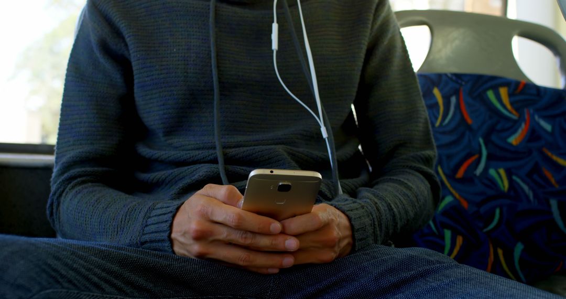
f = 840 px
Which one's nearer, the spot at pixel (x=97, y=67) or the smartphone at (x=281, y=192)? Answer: The closer one is the smartphone at (x=281, y=192).
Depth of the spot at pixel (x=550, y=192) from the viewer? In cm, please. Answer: Estimated at 122.8 cm.
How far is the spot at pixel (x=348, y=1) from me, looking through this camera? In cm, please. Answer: About 113.2 cm from the camera.
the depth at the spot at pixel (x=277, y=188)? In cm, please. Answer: About 82.2 cm.
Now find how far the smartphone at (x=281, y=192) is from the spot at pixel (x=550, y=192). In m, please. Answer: About 0.561 m.
